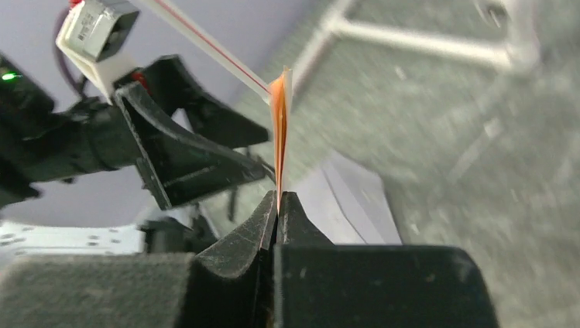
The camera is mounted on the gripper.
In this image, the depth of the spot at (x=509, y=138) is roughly 42 centimetres.
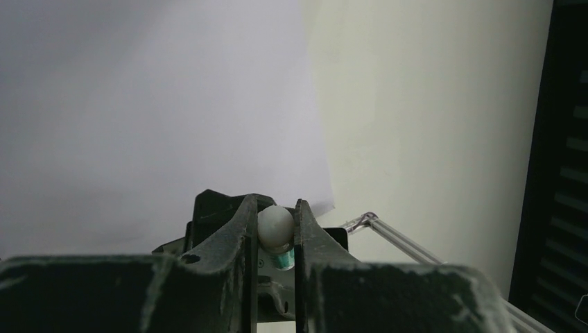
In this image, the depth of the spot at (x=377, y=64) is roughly 100 centimetres.
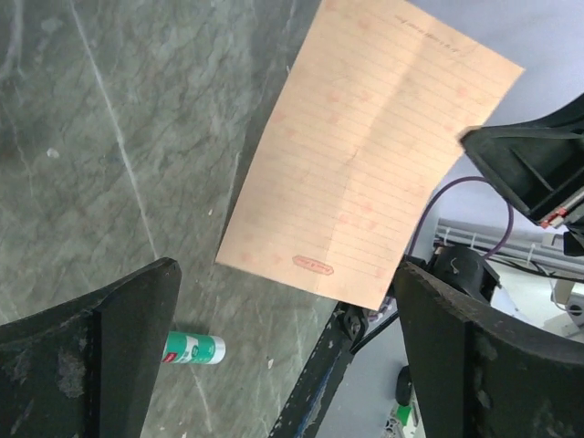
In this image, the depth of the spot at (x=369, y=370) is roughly 64 centimetres.
